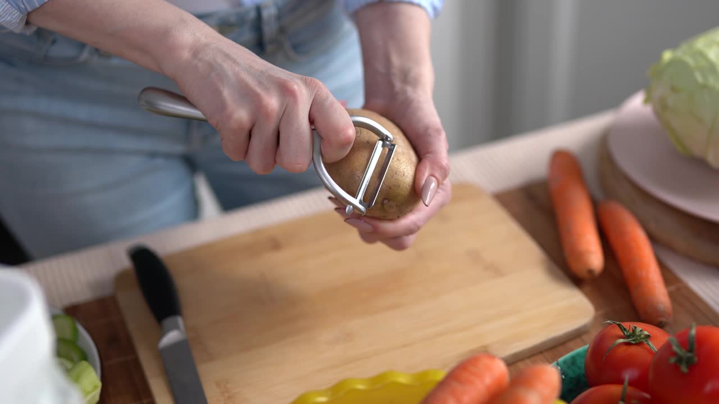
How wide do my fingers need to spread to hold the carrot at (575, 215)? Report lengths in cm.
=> 3.2 centimeters
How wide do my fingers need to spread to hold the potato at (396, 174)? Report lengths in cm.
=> 5.8 centimeters
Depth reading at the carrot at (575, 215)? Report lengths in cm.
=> 80.4 centimeters
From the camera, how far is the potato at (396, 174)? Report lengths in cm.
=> 66.9 centimeters
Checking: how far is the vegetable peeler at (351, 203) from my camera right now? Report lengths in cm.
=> 64.9 centimeters
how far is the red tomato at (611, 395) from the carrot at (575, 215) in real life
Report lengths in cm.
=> 26.6 centimeters
